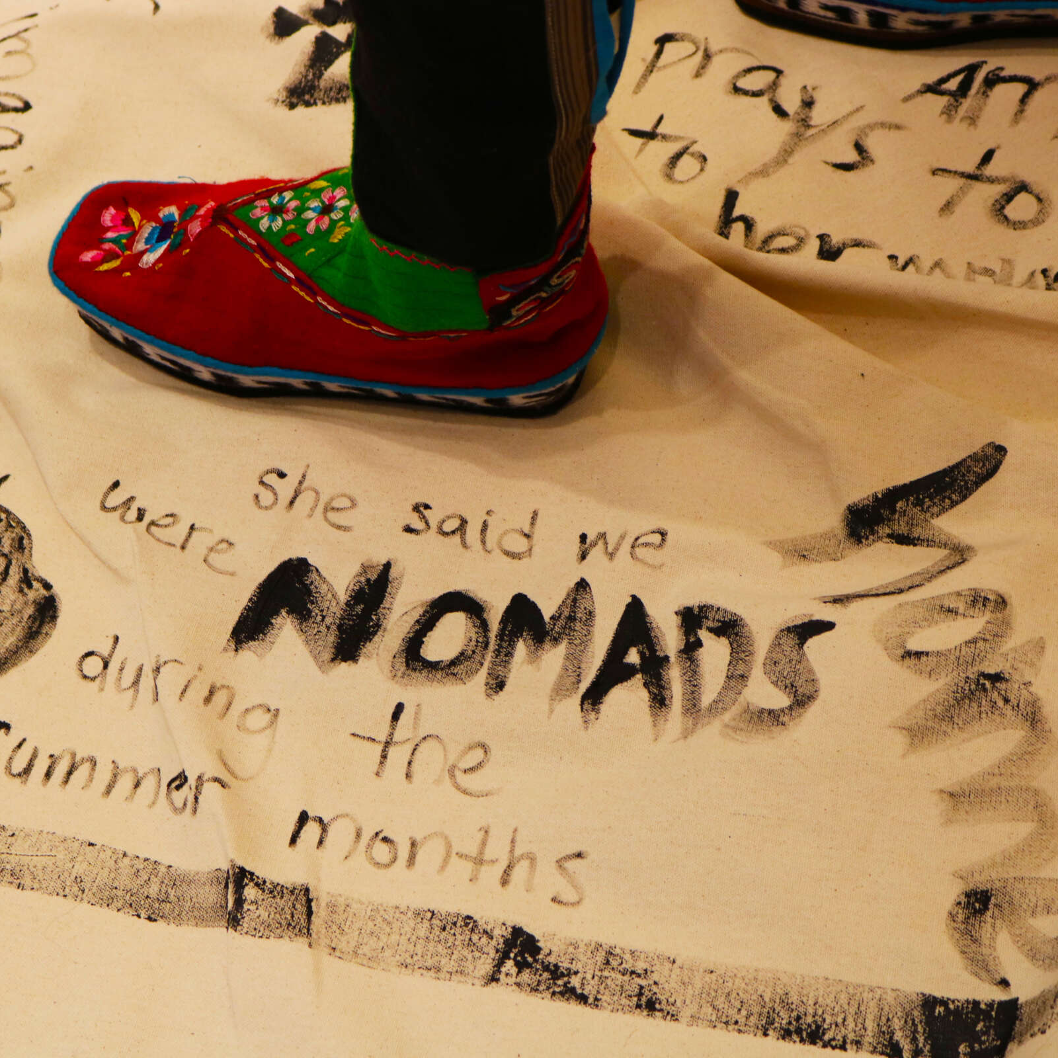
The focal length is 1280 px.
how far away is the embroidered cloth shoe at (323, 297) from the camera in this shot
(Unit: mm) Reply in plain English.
The range from the camera to the embroidered cloth shoe at (323, 297) is 567 mm.
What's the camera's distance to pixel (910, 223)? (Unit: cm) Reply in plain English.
The camera is separated from pixel (910, 223) by 62.0 cm.
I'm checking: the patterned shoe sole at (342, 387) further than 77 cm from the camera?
No
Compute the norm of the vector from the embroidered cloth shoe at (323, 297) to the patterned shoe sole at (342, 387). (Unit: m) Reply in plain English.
In the real scene, the embroidered cloth shoe at (323, 297) and the patterned shoe sole at (342, 387) are separated by 0.044 m, point to point.
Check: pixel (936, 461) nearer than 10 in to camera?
No
